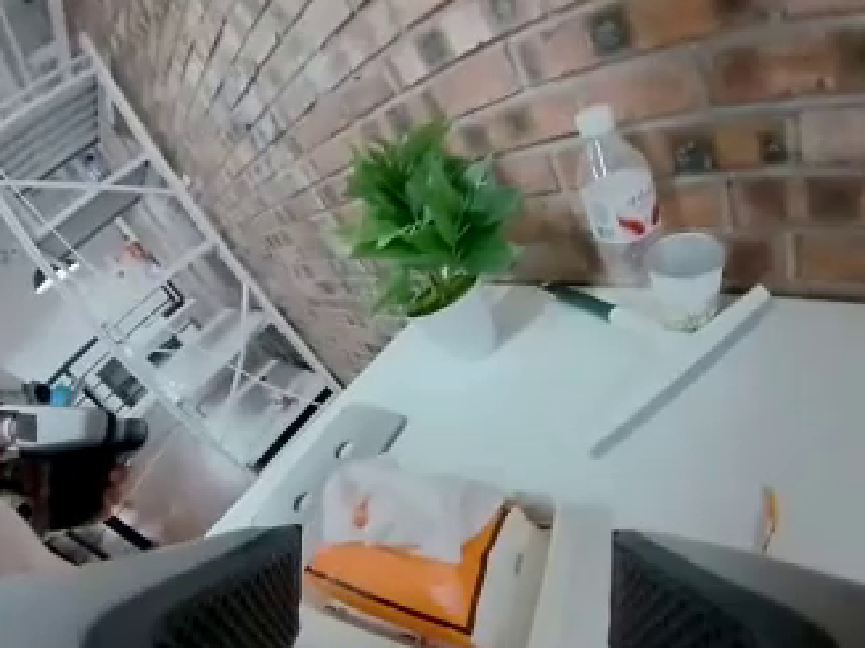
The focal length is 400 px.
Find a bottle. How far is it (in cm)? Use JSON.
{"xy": [617, 212], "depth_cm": 33.6}
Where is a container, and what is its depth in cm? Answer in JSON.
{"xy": [527, 585], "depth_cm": 24.9}
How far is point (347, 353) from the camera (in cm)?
140.0
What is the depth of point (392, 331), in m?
1.02
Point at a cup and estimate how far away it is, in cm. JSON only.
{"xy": [686, 279], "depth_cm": 30.8}
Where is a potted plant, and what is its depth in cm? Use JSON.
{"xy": [427, 226], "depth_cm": 36.6}
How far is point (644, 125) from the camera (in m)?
0.33
